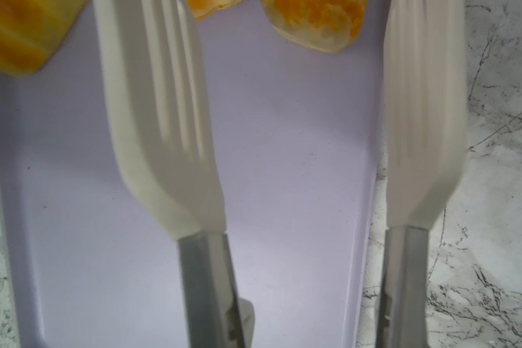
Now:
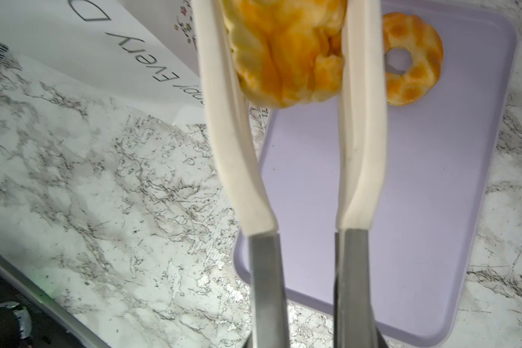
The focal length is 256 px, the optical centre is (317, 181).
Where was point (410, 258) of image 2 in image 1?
[285, 296]
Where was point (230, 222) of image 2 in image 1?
[9, 299]
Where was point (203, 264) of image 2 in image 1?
out of view
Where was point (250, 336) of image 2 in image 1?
moved
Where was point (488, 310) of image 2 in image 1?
hidden
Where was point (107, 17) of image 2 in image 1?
out of view
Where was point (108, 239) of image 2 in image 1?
out of view
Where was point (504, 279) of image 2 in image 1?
hidden
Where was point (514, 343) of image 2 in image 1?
out of view
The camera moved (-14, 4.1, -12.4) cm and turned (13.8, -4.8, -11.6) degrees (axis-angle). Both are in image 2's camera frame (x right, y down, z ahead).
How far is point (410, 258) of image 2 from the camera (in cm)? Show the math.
Match in image 1: (285, 296)
Lens distortion: small, but non-square pixels can throw off triangulation
Depth: about 30.1 cm
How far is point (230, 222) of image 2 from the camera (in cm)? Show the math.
Match in image 1: (9, 299)
Lens distortion: small, but non-square pixels can throw off triangulation
Depth: about 33.7 cm
